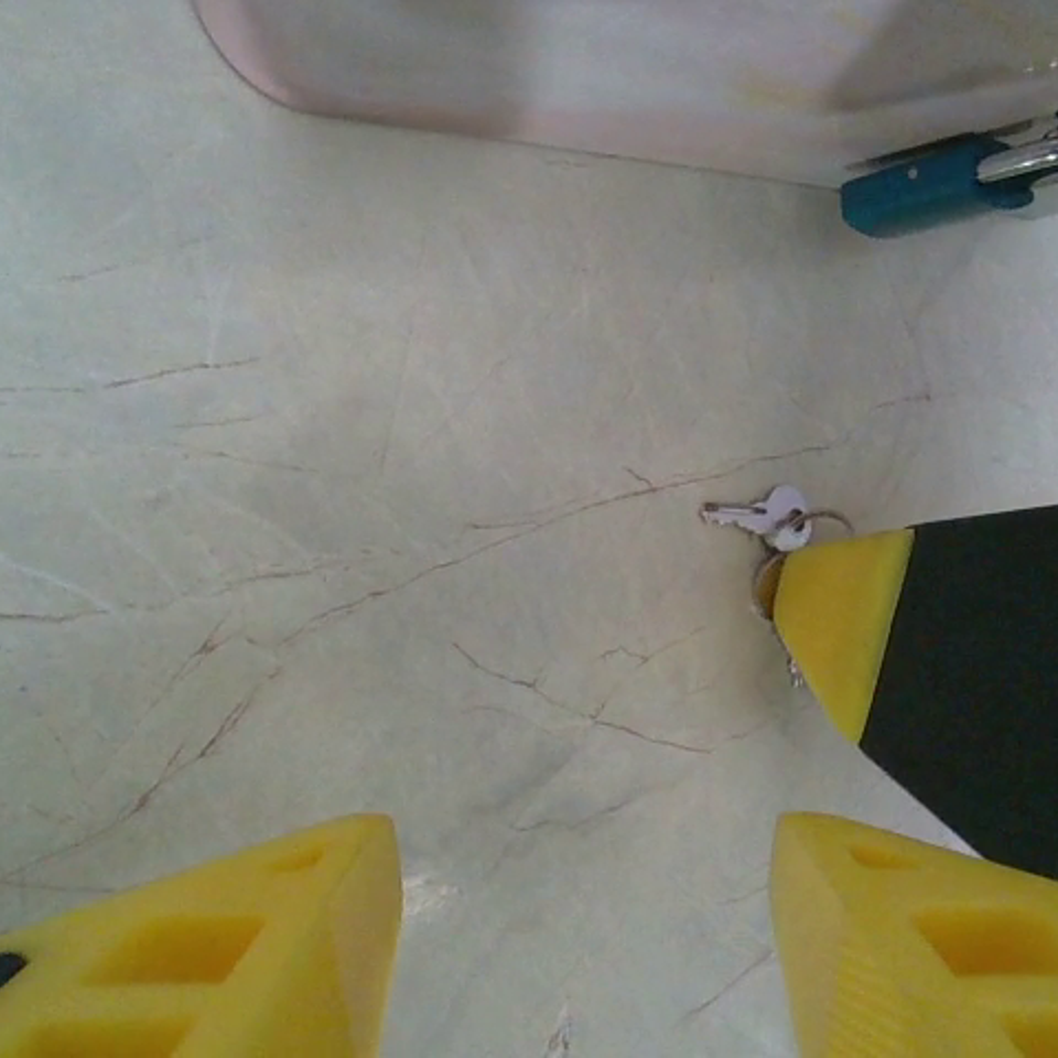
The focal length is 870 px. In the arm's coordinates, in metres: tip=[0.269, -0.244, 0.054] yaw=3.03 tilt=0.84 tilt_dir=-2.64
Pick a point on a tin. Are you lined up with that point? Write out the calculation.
Tin: pixel (613, 67)
Going straight down, the gripper lands at: (406, 785)
Offset right in the picture ≈ 0.009 m
Offset up in the picture ≈ 0.090 m
Picture right, in the arm's axes = (cos(yaw), sin(yaw)) = (cos(3.03), sin(3.03)) = (-0.994, 0.111)
Picture up, in the arm's axes = (-sin(yaw), cos(yaw)) = (-0.111, -0.994)
Move = offset right × picture right + offset up × picture up = 0.009 × (-0.994, 0.111) + 0.090 × (-0.111, -0.994) = (-0.019, -0.088) m
Goal = tip + move = (0.269, -0.244) + (-0.019, -0.088) = (0.250, -0.332) m
Distance to move = √((-0.019)² + (-0.088)²) = 0.090 m
Lined up (within 0.02 m)? 0.090 ≥ 0.02, so no
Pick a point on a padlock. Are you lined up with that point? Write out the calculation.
Padlock: pixel (922, 188)
Going straight down, the gripper lands at: (406, 785)
Offset right in the picture ≈ 0.080 m
Offset up in the picture ≈ 0.094 m
Picture right, in the arm's axes = (cos(yaw), sin(yaw)) = (cos(3.03), sin(3.03)) = (-0.994, 0.111)
Picture up, in the arm's axes = (-sin(yaw), cos(yaw)) = (-0.111, -0.994)
Move = offset right × picture right + offset up × picture up = 0.080 × (-0.994, 0.111) + 0.094 × (-0.111, -0.994) = (-0.090, -0.085) m
Goal = tip + move = (0.269, -0.244) + (-0.090, -0.085) = (0.179, -0.329) m
Distance to move = √((-0.090)² + (-0.085)²) = 0.124 m
Lined up (within 0.02 m)? 0.124 ≥ 0.02, so no
